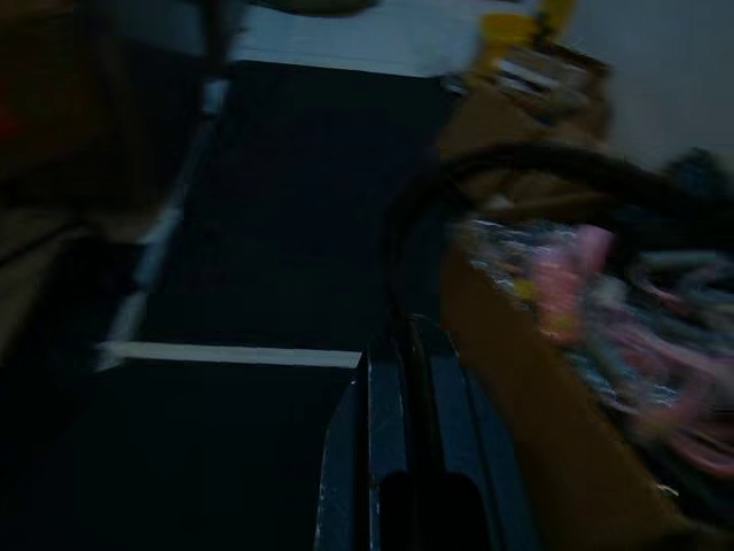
Calculate the distance from the surface at (694, 91) to the surface at (584, 408). -> 71.7 cm
How far does the camera sit from the surface at (710, 296)? -> 57.9 cm
Roughly how far is the surface at (704, 317) from the surface at (537, 255) in the actual scene? -> 20.7 cm
Tell me how far it is between the surface at (710, 296) and the surface at (607, 338). -> 13.6 cm
Say the depth of the surface at (165, 235). -> 107.0 cm
Range to the surface at (694, 91)? -> 89.2 cm
Distance of the surface at (704, 317) from the lens? -> 56.6 cm
